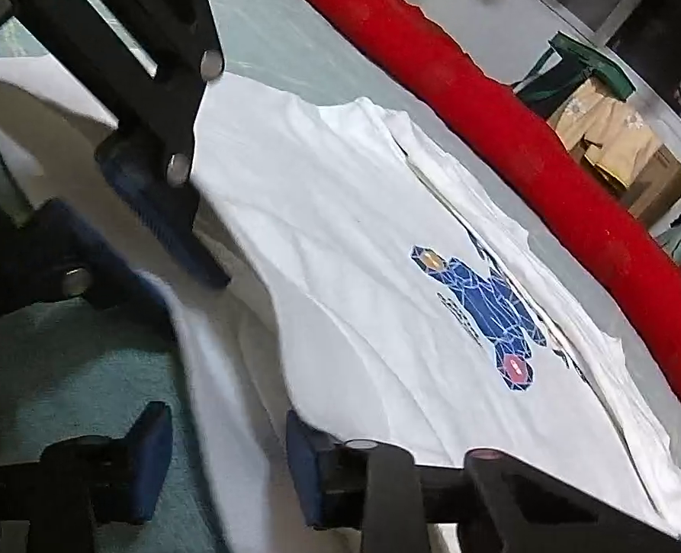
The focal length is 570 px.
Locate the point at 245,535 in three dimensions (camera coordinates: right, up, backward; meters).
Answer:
(-0.021, -0.064, -0.129)

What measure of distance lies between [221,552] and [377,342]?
0.116m

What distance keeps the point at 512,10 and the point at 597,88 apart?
0.906 metres

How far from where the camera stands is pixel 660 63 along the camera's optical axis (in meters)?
2.150

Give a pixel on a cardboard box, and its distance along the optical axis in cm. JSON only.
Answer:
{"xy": [655, 185], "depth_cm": 172.6}

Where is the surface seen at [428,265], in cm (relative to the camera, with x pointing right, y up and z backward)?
(5.0, 0.7, -32.2)

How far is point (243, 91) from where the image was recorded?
0.330 meters

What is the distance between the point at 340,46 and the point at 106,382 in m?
0.722

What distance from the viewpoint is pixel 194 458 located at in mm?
139

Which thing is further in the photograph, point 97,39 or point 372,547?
point 97,39

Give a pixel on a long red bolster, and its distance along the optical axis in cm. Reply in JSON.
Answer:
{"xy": [517, 128], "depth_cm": 82.4}

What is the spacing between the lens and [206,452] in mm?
139

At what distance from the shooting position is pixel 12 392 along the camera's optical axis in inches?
4.79

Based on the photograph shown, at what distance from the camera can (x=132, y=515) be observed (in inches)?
3.63

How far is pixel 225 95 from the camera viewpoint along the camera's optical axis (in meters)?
0.307

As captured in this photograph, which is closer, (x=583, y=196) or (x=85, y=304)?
(x=85, y=304)

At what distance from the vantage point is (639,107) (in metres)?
2.186

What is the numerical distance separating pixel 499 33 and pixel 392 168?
240.3cm

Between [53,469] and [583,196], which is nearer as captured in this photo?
[53,469]
